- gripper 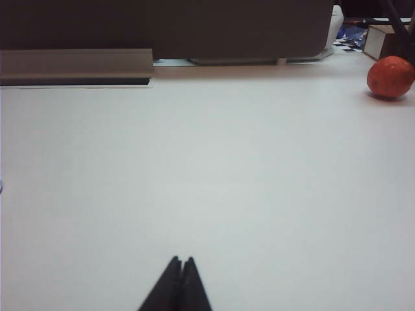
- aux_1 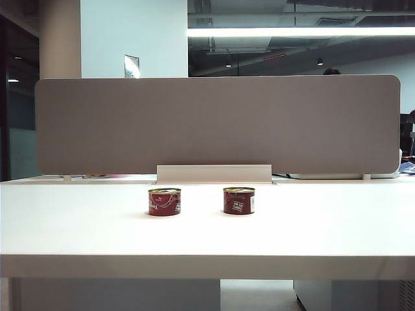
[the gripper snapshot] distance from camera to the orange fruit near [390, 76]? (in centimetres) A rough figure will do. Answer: 54
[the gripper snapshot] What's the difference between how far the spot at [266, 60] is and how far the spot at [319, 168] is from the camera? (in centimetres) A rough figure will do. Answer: 38
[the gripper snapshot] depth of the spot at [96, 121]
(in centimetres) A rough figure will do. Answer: 50
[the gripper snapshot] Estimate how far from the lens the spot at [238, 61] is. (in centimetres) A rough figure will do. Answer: 75
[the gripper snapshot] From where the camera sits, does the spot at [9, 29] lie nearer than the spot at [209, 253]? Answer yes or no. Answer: no
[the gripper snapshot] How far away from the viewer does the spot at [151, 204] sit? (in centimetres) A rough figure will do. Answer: 32
